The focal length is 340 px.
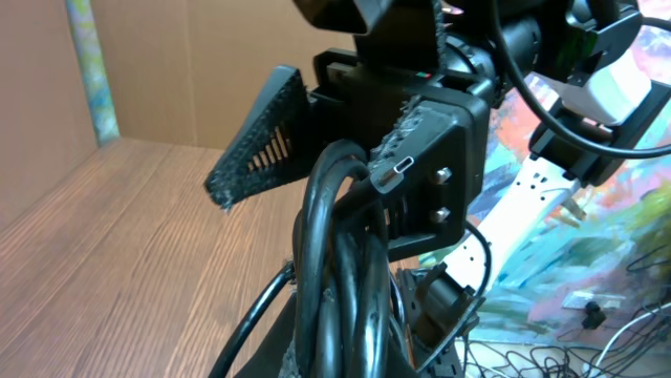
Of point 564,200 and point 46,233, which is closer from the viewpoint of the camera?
point 564,200

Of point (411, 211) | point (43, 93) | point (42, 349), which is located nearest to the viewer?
point (411, 211)

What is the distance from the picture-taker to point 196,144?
962 millimetres

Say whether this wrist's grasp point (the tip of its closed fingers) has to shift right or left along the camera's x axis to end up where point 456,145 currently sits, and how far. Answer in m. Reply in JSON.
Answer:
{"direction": "right", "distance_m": 0.043}

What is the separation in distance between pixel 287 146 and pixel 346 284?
0.402 ft

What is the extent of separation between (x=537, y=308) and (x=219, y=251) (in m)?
1.456

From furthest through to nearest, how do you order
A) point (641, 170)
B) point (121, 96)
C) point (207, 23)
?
point (641, 170) > point (121, 96) > point (207, 23)

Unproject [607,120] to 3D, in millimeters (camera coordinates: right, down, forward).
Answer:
(284, -72, 353)

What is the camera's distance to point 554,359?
1595mm

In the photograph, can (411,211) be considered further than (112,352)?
No

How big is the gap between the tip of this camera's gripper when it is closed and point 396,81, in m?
0.100

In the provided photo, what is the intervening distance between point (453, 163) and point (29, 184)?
858 millimetres

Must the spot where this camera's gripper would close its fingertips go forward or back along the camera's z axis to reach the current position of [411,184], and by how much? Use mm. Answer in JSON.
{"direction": "forward", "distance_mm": 25}

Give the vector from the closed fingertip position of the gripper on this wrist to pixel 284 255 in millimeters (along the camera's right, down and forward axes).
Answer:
(-103, 99, 591)

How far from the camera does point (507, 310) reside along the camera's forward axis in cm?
150.6

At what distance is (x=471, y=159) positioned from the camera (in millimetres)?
127

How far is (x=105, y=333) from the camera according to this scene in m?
0.502

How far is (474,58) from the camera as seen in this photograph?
17.5 centimetres

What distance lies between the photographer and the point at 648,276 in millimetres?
1383

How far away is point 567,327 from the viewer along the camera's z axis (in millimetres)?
1580

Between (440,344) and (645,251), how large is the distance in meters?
1.345

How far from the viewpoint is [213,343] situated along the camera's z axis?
51.6cm

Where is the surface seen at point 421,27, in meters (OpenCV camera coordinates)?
(0.036, -0.068, 0.143)

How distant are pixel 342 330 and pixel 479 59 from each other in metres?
0.161

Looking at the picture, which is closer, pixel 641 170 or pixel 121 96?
pixel 121 96

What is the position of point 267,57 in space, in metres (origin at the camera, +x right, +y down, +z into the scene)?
(-0.168, -0.324, 0.833)

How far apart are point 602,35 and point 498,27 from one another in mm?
72
